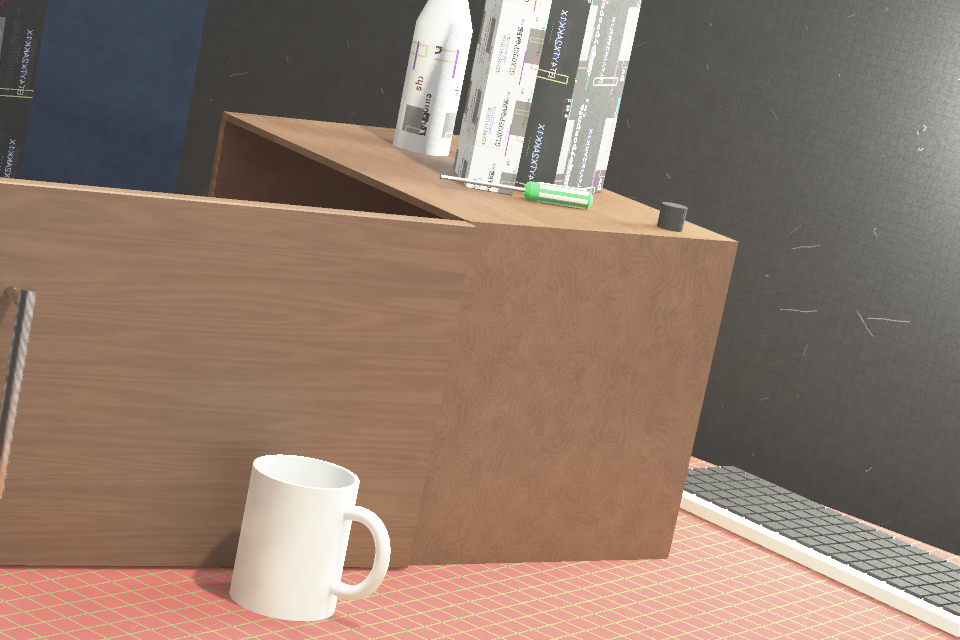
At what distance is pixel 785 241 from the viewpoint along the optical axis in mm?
2289

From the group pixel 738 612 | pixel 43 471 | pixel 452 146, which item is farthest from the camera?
pixel 452 146

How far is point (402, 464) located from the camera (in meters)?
1.74

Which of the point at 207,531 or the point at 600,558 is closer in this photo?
the point at 207,531

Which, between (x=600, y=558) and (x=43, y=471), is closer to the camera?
(x=43, y=471)

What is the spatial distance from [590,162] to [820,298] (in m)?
0.41

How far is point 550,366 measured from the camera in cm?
180.1

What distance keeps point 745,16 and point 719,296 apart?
0.51m

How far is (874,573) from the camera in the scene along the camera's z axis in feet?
6.36

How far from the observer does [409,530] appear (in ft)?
5.76

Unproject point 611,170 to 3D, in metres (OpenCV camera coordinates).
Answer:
(0.130, -0.148, 2.403)

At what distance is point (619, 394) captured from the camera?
6.061ft

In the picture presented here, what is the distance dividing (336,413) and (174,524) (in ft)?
0.45

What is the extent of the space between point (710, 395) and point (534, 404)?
57.4 cm

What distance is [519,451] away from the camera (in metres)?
1.81

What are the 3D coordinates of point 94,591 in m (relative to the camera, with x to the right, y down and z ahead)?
(-0.253, 0.178, 1.596)

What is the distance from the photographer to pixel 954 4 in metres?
2.17
